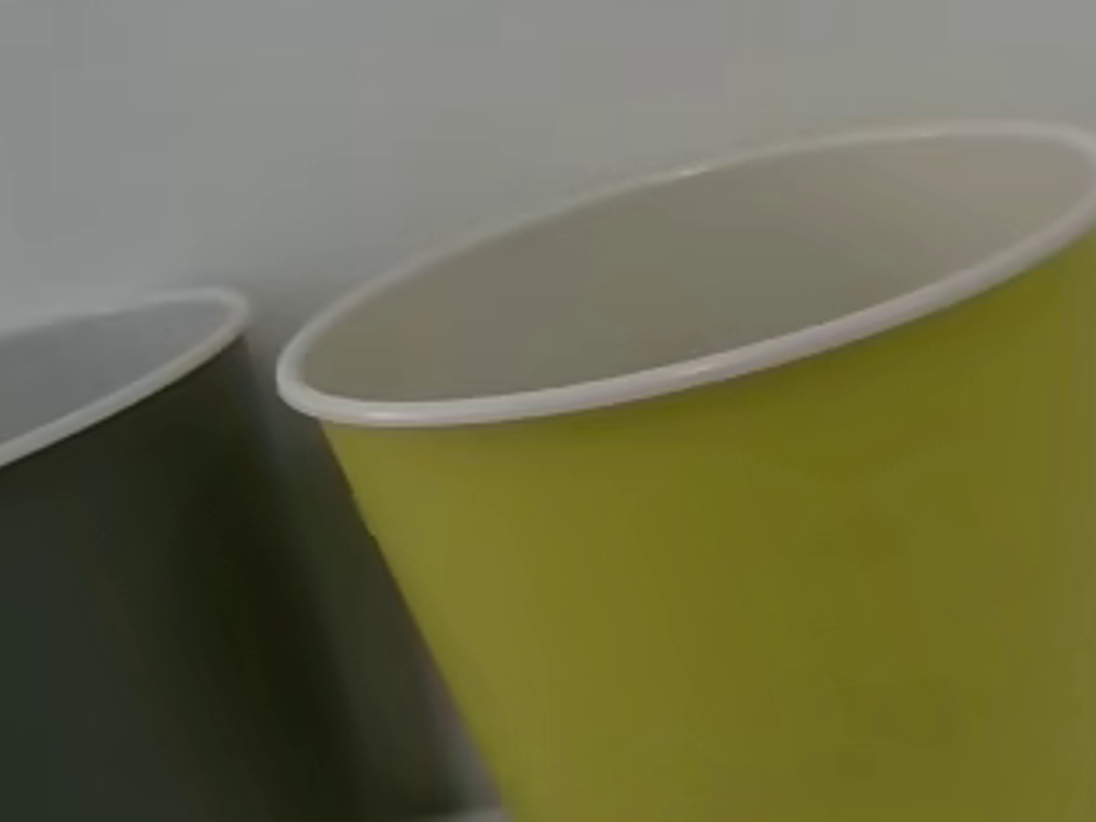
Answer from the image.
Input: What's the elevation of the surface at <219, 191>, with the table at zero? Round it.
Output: 26 centimeters
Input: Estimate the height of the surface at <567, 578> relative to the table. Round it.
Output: 19 centimeters
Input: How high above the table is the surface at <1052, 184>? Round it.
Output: 22 centimeters
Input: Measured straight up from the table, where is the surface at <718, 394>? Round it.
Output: 22 centimeters
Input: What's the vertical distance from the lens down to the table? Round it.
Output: 30 centimeters
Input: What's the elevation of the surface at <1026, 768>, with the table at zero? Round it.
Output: 11 centimeters
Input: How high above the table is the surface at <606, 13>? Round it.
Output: 28 centimeters
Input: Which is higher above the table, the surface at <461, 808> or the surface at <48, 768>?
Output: the surface at <48, 768>
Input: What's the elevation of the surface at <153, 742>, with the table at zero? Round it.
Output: 14 centimeters
